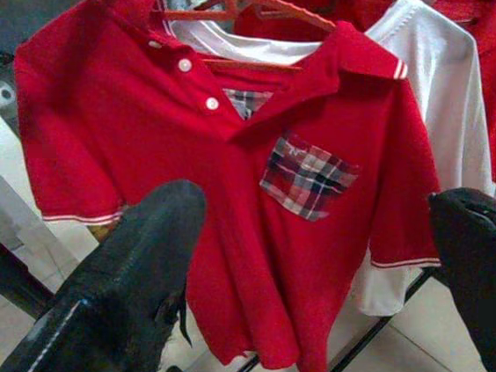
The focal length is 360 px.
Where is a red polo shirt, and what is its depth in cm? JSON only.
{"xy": [265, 182], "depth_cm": 39.4}
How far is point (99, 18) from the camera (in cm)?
29.5
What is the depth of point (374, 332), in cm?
86.4
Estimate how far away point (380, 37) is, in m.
0.342
